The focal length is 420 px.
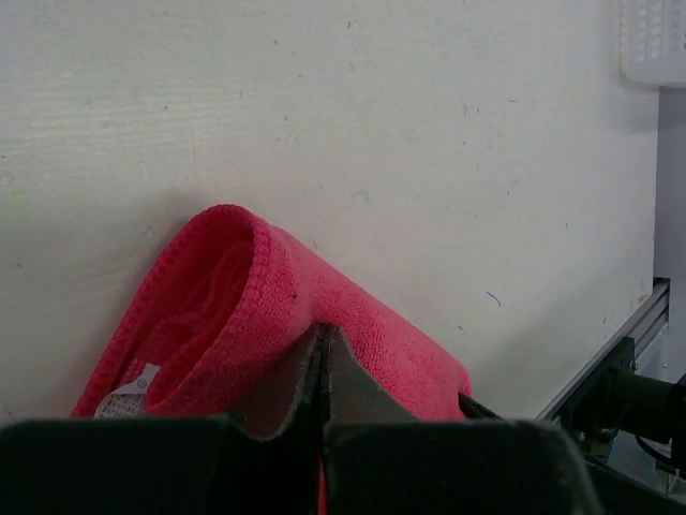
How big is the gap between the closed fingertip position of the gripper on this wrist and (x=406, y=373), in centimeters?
3.5

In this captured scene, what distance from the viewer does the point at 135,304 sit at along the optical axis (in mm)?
138

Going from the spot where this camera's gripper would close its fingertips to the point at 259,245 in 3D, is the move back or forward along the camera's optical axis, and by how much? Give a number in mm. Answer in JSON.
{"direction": "back", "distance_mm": 25}

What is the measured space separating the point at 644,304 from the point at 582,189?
29.9cm

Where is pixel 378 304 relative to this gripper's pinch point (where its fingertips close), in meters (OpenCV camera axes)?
(0.020, -0.007, 0.017)

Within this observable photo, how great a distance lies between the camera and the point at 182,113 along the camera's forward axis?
0.152m

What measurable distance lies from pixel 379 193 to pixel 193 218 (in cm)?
10.7

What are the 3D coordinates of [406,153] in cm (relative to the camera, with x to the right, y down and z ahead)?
(3.2, -6.0, 23.4)

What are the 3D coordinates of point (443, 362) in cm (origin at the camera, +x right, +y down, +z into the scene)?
(3.9, 4.2, 17.3)

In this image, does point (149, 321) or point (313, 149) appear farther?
point (313, 149)

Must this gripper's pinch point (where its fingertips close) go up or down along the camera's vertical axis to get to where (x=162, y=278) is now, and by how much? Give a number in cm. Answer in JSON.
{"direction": "up", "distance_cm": 1.9}

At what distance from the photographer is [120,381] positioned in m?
0.135

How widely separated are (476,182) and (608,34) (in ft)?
0.913

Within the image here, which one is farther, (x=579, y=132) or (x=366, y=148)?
(x=579, y=132)

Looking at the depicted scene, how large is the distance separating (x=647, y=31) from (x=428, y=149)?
34.3cm

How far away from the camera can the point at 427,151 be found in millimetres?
246

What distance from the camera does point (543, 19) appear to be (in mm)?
326

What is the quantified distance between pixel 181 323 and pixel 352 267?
95 millimetres

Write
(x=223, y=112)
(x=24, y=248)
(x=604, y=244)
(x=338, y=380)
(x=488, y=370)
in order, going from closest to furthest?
(x=338, y=380) → (x=24, y=248) → (x=223, y=112) → (x=488, y=370) → (x=604, y=244)

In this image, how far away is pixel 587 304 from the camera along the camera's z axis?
0.441 m

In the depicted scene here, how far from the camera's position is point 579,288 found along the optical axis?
0.421m

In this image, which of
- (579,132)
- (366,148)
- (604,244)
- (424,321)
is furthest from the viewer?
(604,244)

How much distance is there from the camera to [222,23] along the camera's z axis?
159mm

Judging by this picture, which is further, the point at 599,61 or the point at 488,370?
the point at 599,61

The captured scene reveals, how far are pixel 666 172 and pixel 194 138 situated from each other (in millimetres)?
701

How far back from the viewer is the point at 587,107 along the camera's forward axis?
39.7 cm

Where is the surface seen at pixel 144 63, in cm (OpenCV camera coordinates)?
(-7.1, -6.8, 14.2)
